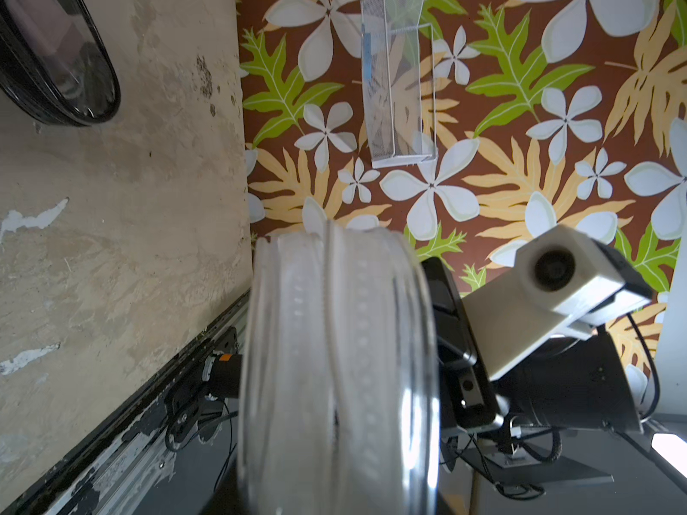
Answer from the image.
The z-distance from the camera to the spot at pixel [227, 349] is 0.506 m.
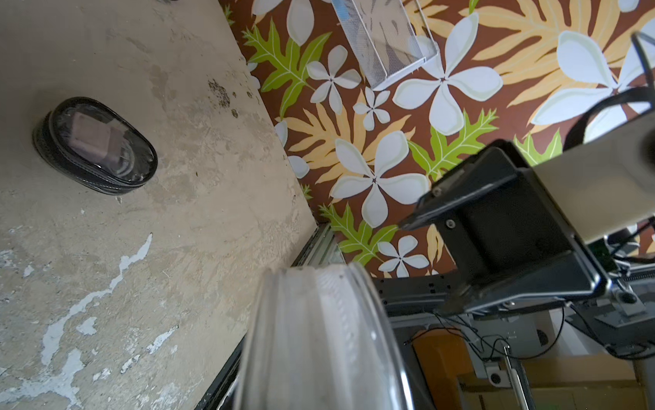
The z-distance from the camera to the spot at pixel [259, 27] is 0.672 m.
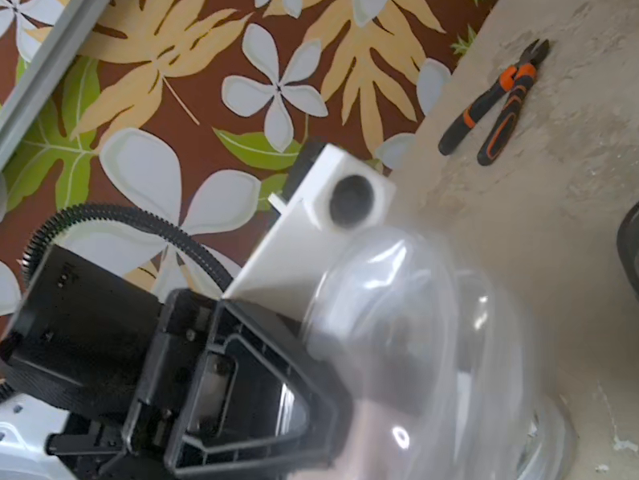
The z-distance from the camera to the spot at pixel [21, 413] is 0.324 m.
